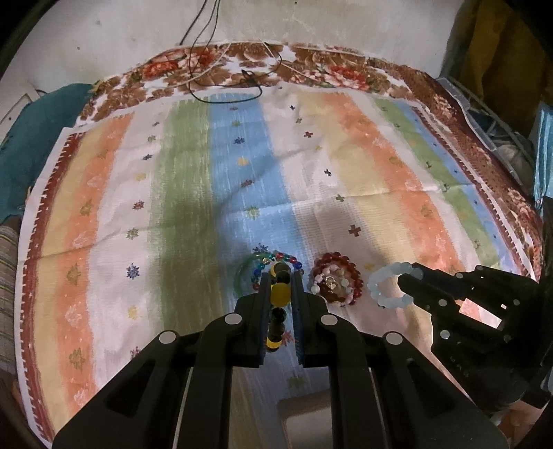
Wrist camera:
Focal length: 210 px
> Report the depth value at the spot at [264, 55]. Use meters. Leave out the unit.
0.57
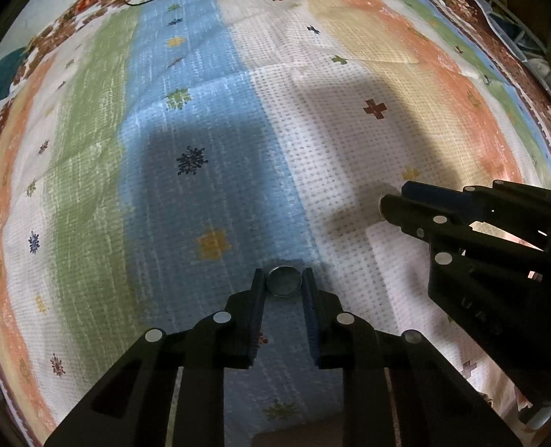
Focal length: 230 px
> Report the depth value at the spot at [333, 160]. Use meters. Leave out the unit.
0.14
